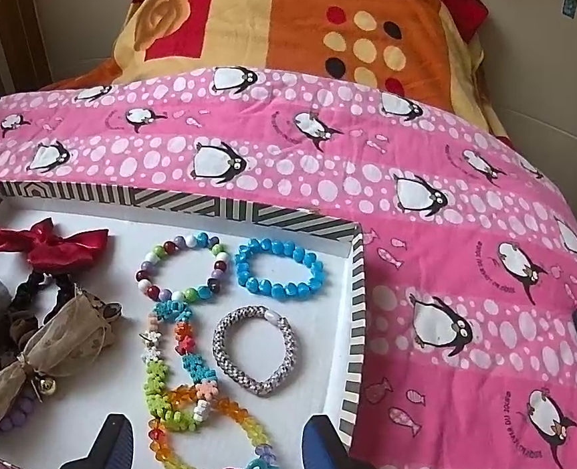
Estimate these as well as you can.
pixel x=275, y=368 range from camera	24.9 cm
depth reading for the orange patterned blanket at x=308, y=1	52.4 cm
deeper object, pixel x=8, y=211 vs pixel x=80, y=465	Pixel x=8, y=211
pixel x=337, y=110 depth value	45.1 cm
direct distance pixel x=501, y=400–the orange patterned blanket at x=308, y=1	53.2 cm
